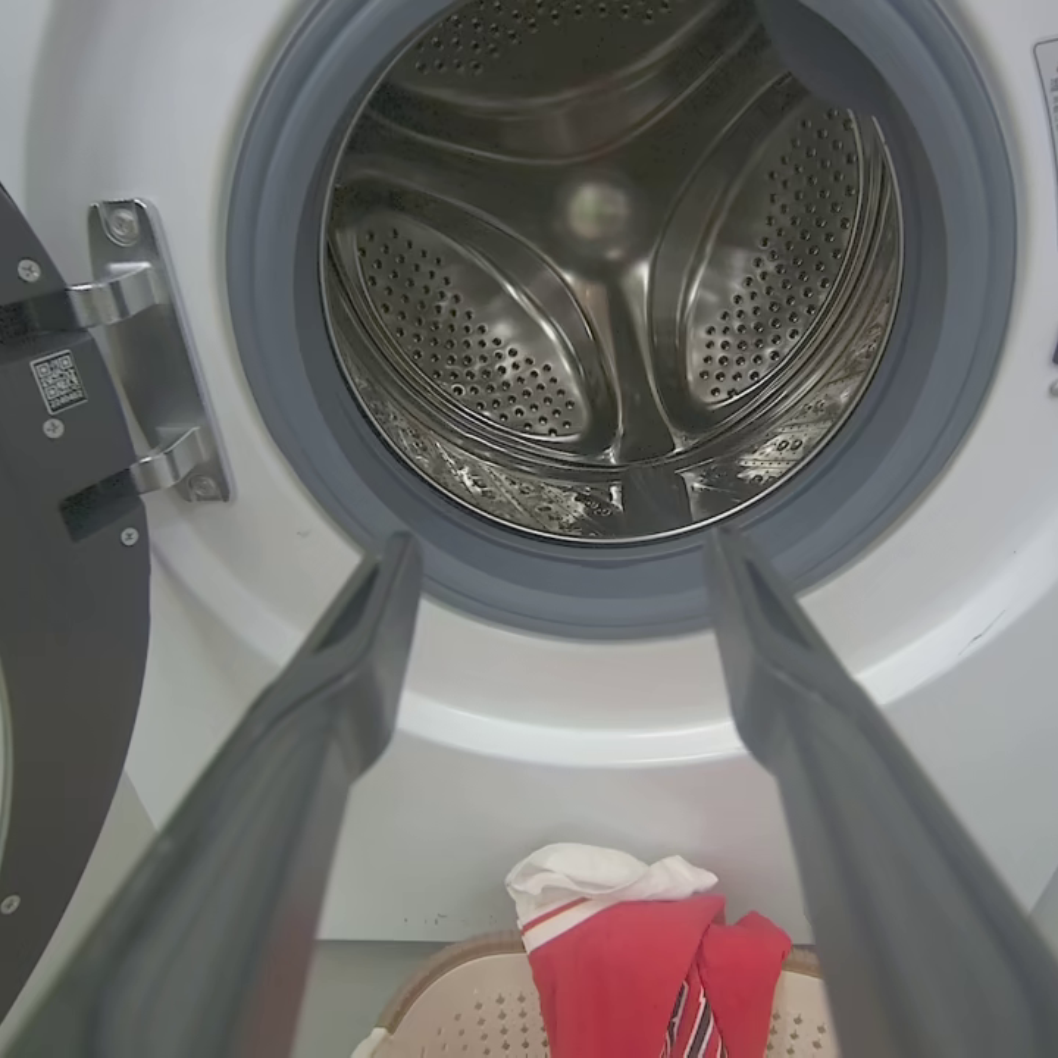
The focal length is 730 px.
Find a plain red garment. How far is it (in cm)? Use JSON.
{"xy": [657, 979], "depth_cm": 39.6}
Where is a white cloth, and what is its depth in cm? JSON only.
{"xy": [572, 879], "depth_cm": 42.7}
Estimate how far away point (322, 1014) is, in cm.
52.7
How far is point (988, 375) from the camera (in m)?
0.323
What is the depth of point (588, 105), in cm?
60.0
